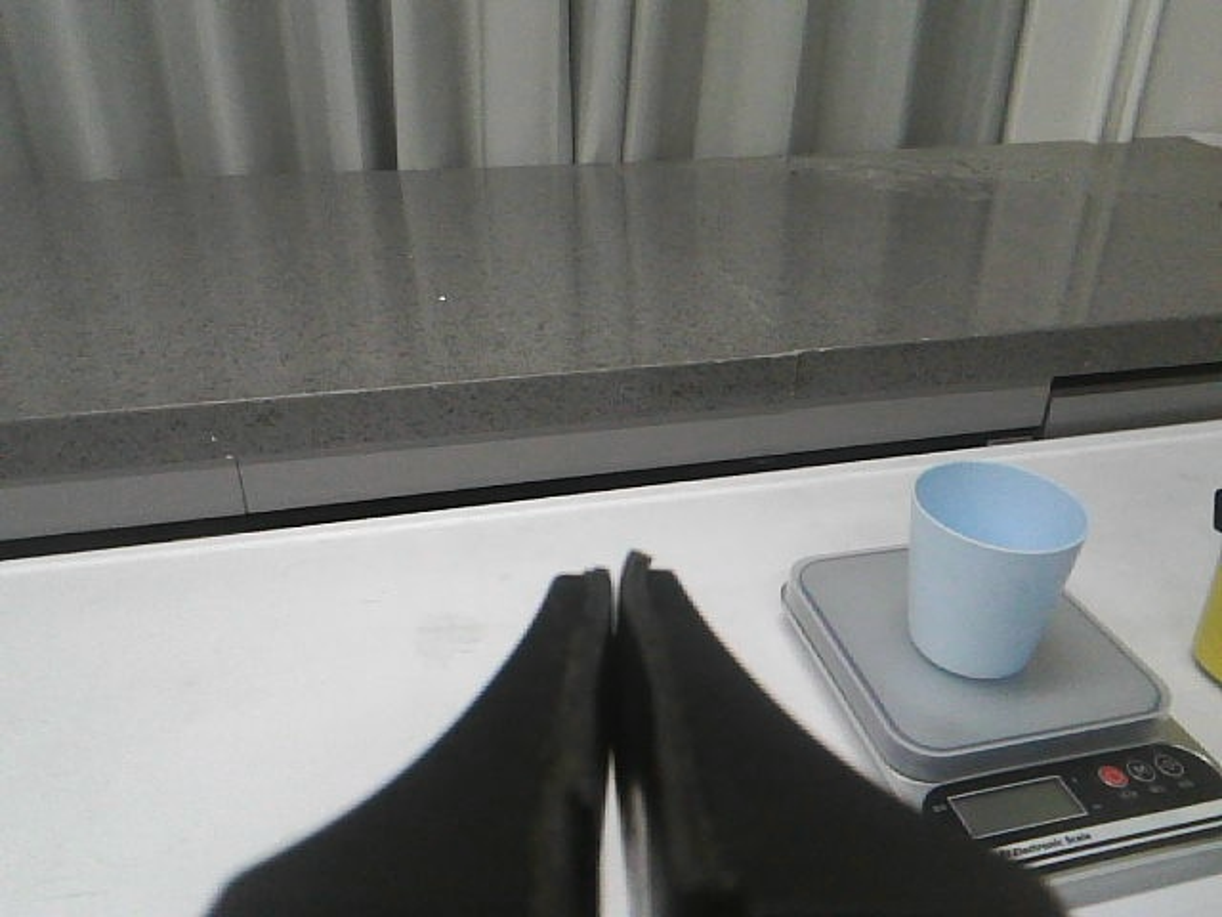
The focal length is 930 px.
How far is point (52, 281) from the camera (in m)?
0.768
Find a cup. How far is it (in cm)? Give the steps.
Position in the image: (961, 616)
Endpoints: (997, 463), (997, 677)
Size in the image = 677 - 463 = 214 px
True size ≈ 10.0 cm
Depth = focal length · true size / size in the image = 930 · 10.0 / 214 = 43.5 cm
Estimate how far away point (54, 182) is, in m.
1.077
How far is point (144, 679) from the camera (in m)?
0.496
